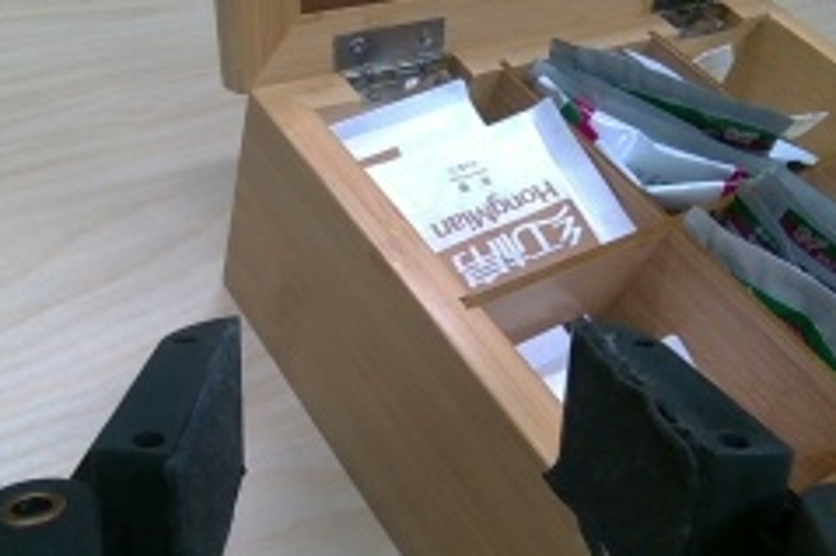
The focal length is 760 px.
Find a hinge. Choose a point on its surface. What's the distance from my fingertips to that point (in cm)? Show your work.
Where the fingertips would meet: at (407, 393), depth ≈ 11.4 cm
Hinge: at (386, 57), depth ≈ 21.0 cm
Forward = object depth - fingertip depth = 21.0 - 11.4 = 9.6 cm
Right of the fingertips ≈ 0.2 cm
Down from the fingertips ≈ -8.7 cm
Distance = √(forward² + right² + down²) = √(9.6² + 0.2² + (-8.7)²) = 13.0 cm
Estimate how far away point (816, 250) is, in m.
0.196
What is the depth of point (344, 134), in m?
0.198
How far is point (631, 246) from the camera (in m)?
0.188
